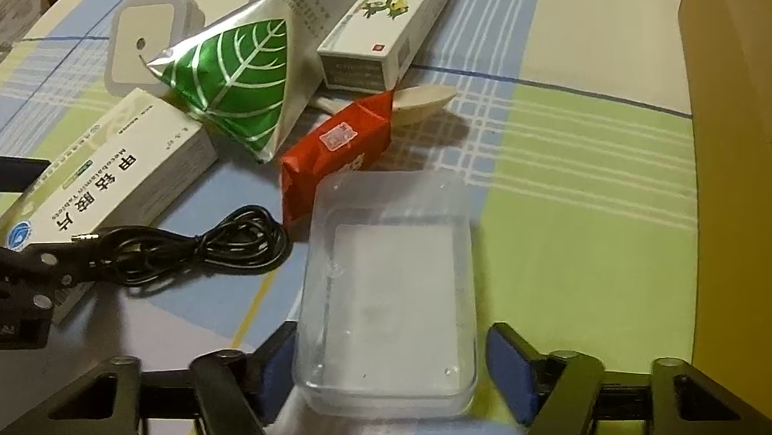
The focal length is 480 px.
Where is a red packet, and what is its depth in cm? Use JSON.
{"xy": [355, 136], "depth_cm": 18.4}
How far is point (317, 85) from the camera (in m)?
0.239
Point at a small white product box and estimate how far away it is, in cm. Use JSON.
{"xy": [372, 47], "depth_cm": 22.2}
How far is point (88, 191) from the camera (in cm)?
19.3
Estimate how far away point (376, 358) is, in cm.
14.9
